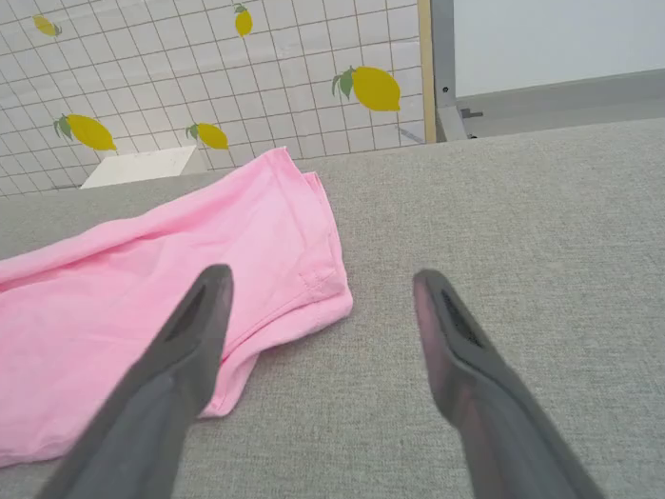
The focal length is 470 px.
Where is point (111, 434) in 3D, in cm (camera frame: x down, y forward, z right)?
(2.6, 6.6, -3.1)

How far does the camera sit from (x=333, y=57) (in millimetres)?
794

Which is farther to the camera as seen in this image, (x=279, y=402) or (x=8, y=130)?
(x=8, y=130)

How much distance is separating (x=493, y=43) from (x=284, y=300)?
871 mm

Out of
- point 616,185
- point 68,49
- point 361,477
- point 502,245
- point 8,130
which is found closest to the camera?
point 361,477

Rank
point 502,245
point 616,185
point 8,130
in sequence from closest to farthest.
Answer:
point 502,245, point 616,185, point 8,130

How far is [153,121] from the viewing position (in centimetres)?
90.6

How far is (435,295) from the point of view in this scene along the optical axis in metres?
0.100

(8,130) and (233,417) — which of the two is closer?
(233,417)

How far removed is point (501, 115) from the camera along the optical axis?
1030 mm

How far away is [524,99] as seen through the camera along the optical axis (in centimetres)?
100.2

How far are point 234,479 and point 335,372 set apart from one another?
0.208 ft

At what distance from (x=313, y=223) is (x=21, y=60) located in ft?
2.786

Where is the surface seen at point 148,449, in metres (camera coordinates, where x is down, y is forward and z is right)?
(0.029, 0.067, -0.026)

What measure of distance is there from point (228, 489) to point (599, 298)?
191mm

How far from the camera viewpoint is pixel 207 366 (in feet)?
0.290

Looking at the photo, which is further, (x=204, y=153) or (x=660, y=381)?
(x=204, y=153)

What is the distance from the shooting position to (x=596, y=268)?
9.73 inches

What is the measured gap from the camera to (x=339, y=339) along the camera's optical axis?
239mm

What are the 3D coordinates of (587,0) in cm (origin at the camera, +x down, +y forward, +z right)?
(-45.4, 86.1, 46.6)

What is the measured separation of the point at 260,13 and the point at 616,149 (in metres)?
0.615

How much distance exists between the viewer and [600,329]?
8.65 inches

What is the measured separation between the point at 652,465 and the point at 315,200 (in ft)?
0.736
